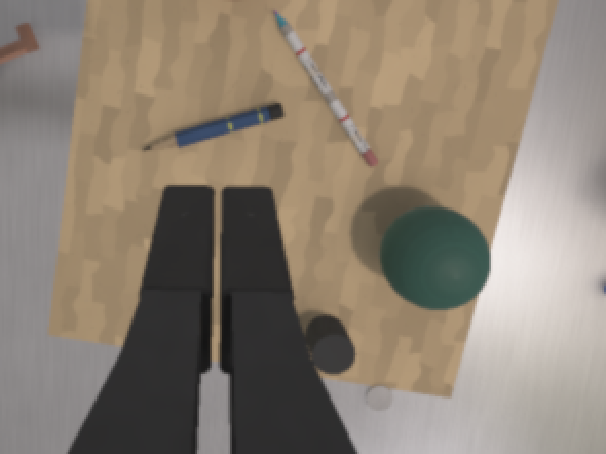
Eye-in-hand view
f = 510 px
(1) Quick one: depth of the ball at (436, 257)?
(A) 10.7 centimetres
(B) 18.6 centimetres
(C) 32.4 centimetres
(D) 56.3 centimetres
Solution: C
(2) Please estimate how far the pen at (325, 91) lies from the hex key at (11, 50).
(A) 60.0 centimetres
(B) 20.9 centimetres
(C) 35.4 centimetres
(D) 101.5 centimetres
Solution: B
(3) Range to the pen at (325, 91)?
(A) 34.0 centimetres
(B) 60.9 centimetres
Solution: A
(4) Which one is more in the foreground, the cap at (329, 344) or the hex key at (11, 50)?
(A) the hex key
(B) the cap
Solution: A
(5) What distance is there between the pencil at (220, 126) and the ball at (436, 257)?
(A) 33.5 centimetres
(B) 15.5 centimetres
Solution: B
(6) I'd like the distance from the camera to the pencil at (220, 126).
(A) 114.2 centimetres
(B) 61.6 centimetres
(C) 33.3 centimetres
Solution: C
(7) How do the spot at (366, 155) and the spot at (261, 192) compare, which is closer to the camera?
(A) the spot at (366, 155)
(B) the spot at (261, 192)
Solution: B
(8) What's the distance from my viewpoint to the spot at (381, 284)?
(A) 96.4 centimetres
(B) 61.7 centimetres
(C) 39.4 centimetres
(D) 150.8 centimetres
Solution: C
